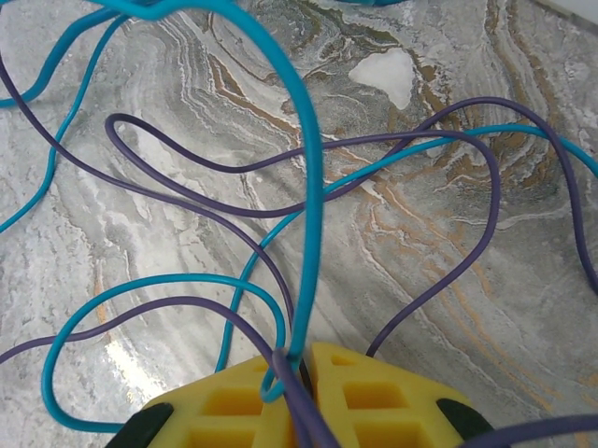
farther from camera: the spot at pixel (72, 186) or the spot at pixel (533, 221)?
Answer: spot at pixel (72, 186)
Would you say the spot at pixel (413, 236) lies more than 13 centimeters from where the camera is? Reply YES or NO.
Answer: NO.
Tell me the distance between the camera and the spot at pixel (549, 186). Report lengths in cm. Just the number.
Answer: 9.8
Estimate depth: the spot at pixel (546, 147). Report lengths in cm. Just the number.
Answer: 10.0
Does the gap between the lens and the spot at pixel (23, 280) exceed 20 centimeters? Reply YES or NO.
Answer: NO.
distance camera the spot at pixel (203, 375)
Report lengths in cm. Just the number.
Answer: 9.9
